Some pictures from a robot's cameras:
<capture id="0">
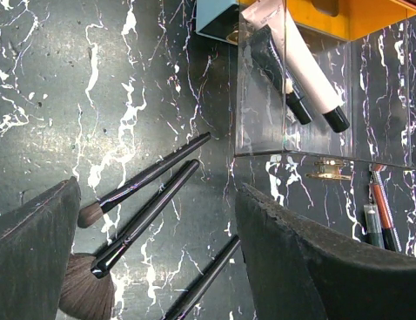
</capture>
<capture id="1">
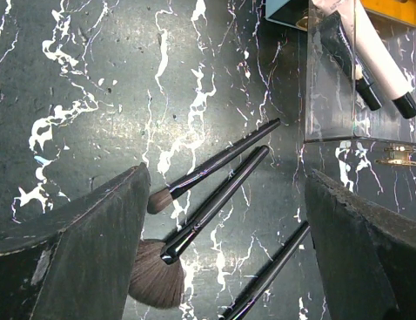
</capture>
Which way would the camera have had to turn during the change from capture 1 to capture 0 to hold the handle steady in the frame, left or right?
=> left
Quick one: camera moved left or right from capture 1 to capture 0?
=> right
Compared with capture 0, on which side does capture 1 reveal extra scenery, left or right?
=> left
